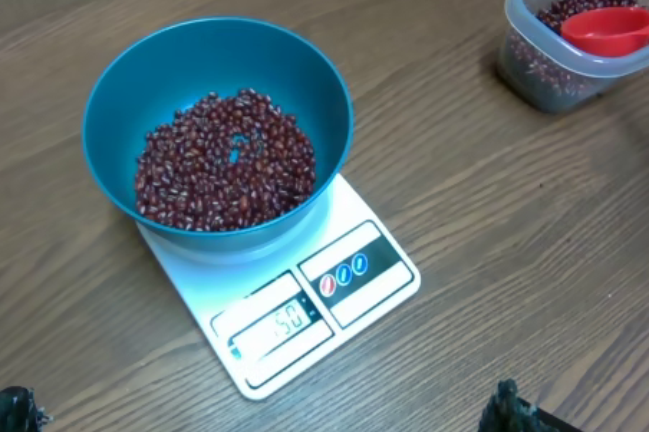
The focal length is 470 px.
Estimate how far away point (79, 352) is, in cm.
33.3
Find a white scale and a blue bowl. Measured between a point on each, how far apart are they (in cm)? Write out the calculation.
White scale: at (358, 270), depth ≈ 33.6 cm
Blue bowl: at (218, 134), depth ≈ 35.3 cm
Difference in the image plane ≈ 14.4 cm
Depth difference = 35.3 - 33.6 = 1.7 cm
Total distance = √(difference in the image plane² + depth difference²) = √(14.4² + 1.7²) = 14.5 cm
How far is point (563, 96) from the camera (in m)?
0.385
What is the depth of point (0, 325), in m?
0.342
